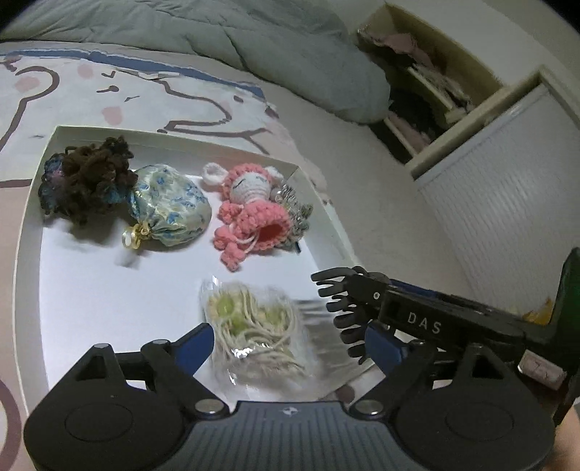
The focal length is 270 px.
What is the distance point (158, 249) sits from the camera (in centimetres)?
22.1

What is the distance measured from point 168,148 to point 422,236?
72.7 centimetres

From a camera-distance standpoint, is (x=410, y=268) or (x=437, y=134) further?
(x=437, y=134)

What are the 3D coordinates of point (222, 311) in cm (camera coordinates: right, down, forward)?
(-5.2, 3.6, 20.4)

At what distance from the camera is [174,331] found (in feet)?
0.637

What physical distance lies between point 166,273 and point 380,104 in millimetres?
1087

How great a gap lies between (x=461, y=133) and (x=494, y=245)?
447 millimetres

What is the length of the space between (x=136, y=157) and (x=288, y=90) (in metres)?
0.661

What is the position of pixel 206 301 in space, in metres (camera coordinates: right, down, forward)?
(-0.068, 0.030, 0.213)

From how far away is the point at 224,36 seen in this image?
490mm

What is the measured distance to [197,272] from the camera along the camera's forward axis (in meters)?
0.234

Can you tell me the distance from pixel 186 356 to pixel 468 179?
1109 millimetres

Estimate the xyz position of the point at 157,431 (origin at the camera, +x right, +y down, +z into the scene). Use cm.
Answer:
(-3.0, 3.7, 4.7)

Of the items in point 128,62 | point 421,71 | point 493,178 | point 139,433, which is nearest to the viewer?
point 139,433

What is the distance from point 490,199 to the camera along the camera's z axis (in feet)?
2.612

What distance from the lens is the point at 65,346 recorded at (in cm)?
13.4

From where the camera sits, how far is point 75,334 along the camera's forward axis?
14.3cm

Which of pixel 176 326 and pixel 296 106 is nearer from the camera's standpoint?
pixel 176 326

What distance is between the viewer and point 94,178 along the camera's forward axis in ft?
0.477

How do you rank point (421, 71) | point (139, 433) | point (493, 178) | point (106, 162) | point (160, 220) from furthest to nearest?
point (421, 71) → point (493, 178) → point (160, 220) → point (106, 162) → point (139, 433)

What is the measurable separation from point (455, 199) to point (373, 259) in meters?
0.685

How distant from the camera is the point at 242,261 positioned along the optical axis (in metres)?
0.264

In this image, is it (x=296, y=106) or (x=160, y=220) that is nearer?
(x=160, y=220)
